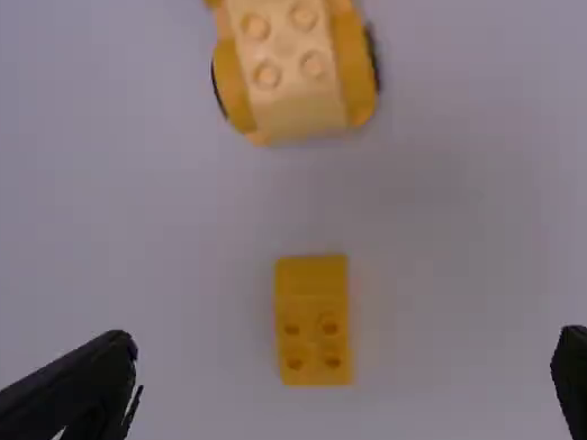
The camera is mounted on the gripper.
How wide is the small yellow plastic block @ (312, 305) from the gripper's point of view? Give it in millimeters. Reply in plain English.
The real-world width of the small yellow plastic block @ (312, 305) is close to 28 millimeters.
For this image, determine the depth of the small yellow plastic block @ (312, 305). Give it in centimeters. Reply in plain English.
Relative to the camera, the small yellow plastic block @ (312, 305) sits at a depth of 16.9 centimeters.
